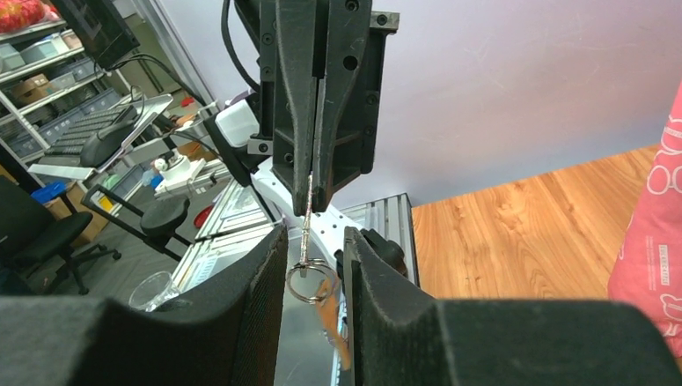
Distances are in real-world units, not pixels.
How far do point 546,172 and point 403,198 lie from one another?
28.5cm

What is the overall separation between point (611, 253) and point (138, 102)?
0.804m

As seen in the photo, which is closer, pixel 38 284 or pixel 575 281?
pixel 575 281

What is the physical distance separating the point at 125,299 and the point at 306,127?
273.2 cm

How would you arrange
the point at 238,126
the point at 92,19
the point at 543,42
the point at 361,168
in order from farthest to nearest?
the point at 543,42, the point at 92,19, the point at 238,126, the point at 361,168

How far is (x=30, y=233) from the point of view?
8.963ft

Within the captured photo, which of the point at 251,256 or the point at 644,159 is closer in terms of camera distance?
the point at 251,256

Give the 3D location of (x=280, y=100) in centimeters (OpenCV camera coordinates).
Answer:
(-3.5, -5.4, 21.7)

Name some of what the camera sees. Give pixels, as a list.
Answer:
- key ring (308, 281)

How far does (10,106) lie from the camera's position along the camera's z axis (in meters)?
3.241

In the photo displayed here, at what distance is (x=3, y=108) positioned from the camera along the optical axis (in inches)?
131.14

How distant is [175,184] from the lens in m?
1.329

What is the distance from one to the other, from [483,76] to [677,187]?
1.336ft

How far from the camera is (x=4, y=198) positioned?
8.925 feet

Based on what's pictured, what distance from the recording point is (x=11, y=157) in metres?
3.270

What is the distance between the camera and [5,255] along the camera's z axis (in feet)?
8.465

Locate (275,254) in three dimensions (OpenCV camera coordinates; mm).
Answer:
(-20, 18, 113)

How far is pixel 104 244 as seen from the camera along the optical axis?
129.28 inches
